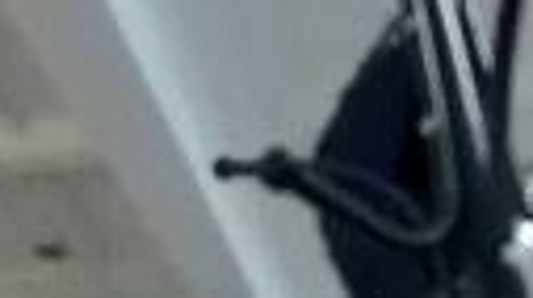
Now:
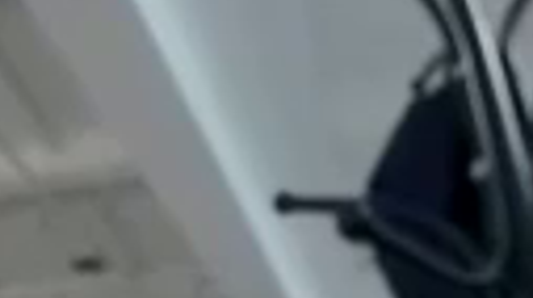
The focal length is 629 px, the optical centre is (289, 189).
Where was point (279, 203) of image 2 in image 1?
[220, 170]
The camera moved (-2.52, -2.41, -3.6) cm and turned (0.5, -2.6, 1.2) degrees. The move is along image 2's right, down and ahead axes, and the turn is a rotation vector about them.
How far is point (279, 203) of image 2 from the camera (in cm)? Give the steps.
In image 1: (220, 170)
Lens distortion: small
With the camera's turn undone = (220, 170) rotated by (-0.5, 2.6, -1.2) degrees = (248, 177)
Shift in x = 248 - 279 = -31 px
Pixels from centre = 248 - 289 = -41 px
Depth = (focal length · move right - pixels from centre · move ahead) / shift = (629 · (-2.52) - (-41) · (-3.6)) / (-31) = (-1585.08 - 147.6) / (-31) = -1732.68 / (-31) = 55.9 cm
